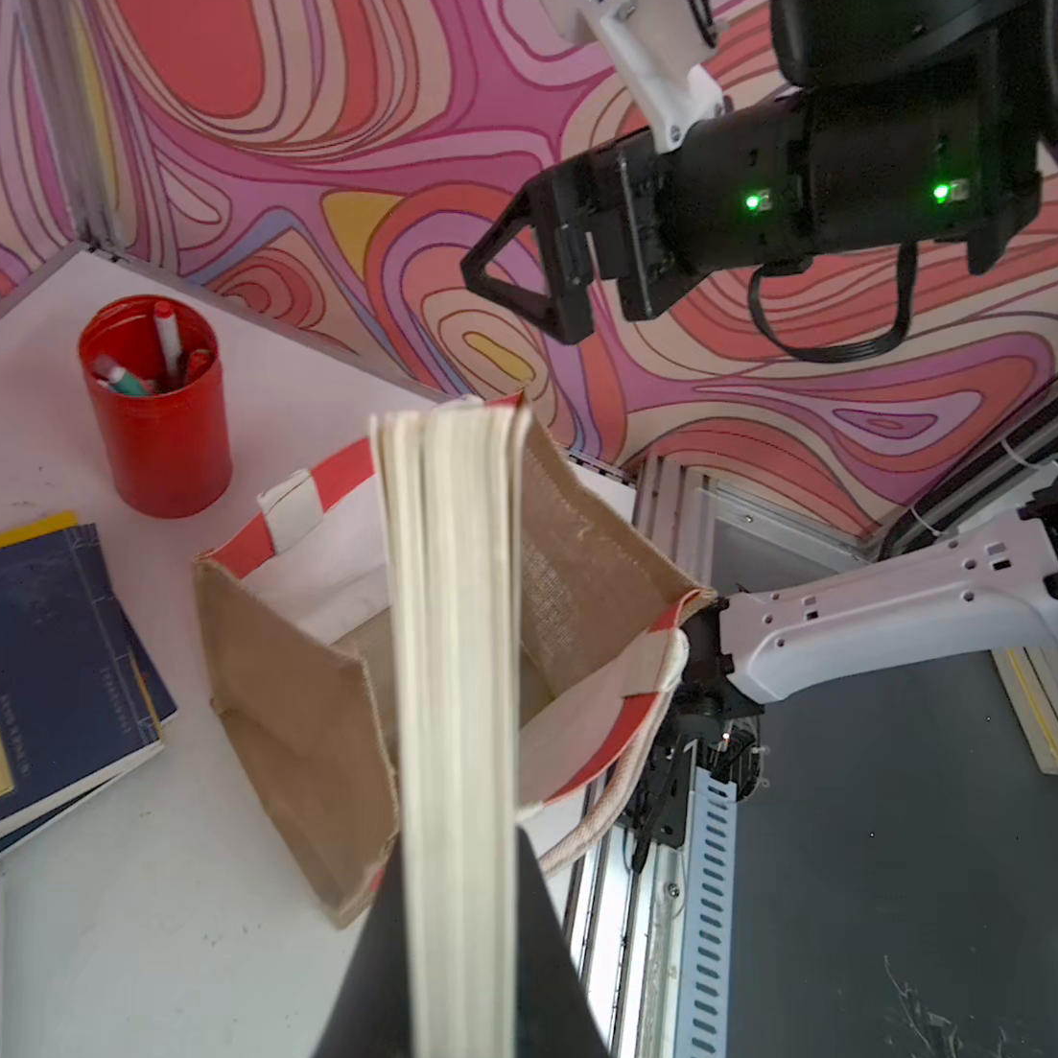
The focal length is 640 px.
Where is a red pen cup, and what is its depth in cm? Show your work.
Position in the image: (161, 434)
Opposite edges: (97, 421), (222, 390)
Apparent size = √((222 − 97)² + (421 − 390)²) = 129 px
Real size ≈ 9.9 cm
Distance from the camera = focal length × real size ÷ apparent size = 640 × 9.9 ÷ 129 = 49.1 cm
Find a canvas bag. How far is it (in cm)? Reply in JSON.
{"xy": [295, 581], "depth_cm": 40.4}
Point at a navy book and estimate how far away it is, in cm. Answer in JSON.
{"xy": [34, 701], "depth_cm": 44.2}
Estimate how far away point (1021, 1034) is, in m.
0.52
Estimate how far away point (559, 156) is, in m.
0.57
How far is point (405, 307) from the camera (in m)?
0.76
